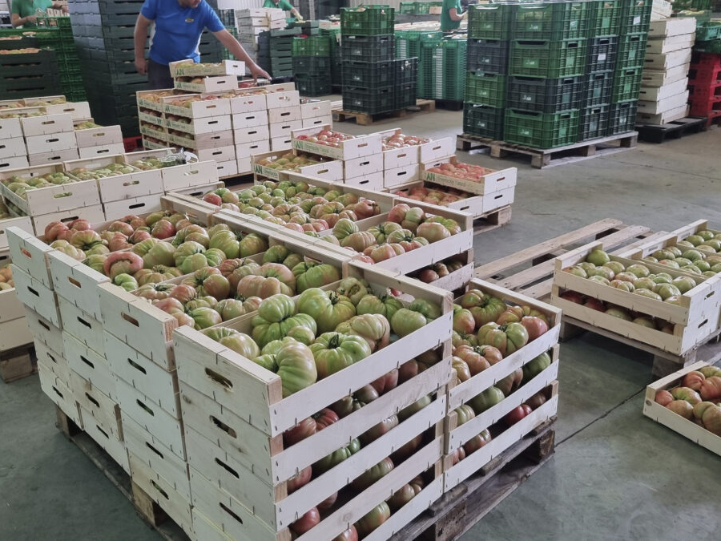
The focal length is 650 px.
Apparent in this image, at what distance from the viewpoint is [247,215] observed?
365 cm

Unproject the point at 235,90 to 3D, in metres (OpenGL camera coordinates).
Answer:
(-1.64, 2.37, -8.61)

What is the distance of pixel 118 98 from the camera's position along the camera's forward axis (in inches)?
395

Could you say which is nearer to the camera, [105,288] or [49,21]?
[105,288]

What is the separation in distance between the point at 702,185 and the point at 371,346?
285 inches

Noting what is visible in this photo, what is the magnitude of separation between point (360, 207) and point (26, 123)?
464 cm

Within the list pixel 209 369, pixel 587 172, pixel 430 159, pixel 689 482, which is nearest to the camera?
pixel 209 369

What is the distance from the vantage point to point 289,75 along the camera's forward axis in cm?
1740

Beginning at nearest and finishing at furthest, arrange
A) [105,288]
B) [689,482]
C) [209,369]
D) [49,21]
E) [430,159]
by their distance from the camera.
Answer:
1. [209,369]
2. [105,288]
3. [689,482]
4. [430,159]
5. [49,21]

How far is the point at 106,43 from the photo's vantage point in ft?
31.9

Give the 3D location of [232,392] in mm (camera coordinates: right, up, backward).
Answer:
(-401, -382, -2053)

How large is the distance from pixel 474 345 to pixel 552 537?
95 cm

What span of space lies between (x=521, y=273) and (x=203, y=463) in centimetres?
351

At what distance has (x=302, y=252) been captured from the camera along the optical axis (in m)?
3.13

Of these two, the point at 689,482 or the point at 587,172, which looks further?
the point at 587,172

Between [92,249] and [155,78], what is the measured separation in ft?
21.1

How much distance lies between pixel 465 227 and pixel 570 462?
1.38m

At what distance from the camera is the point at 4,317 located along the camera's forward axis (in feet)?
13.4

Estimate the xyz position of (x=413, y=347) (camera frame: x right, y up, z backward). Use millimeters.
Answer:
(196, -282, -2396)

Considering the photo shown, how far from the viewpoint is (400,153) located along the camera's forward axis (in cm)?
682

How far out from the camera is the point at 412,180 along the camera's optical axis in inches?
278

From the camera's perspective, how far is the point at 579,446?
3.48m
